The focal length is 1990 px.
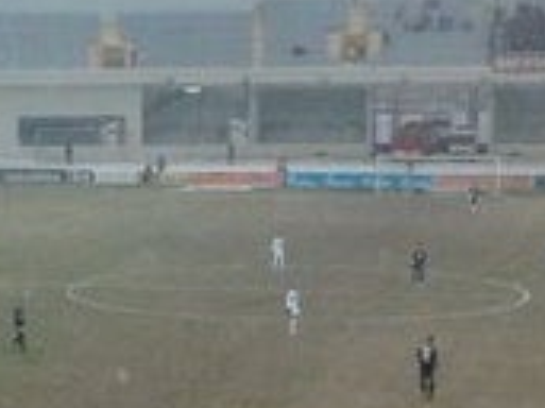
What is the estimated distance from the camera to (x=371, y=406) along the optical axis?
30387mm

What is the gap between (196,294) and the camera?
4386 centimetres

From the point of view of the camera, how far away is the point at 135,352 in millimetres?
35455

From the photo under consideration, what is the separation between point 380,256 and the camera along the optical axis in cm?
5221

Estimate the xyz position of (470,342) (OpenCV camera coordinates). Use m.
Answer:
(3.57, 2.54, 37.09)

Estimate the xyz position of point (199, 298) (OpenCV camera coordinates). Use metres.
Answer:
(-1.59, 2.04, 43.30)

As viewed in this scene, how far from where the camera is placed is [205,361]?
34.5 metres

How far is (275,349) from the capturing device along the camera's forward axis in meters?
36.0

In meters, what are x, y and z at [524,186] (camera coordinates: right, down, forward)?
(9.65, -0.66, 79.20)

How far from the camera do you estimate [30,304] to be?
42.1 m

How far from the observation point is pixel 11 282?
152 ft

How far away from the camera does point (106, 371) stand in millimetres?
33295
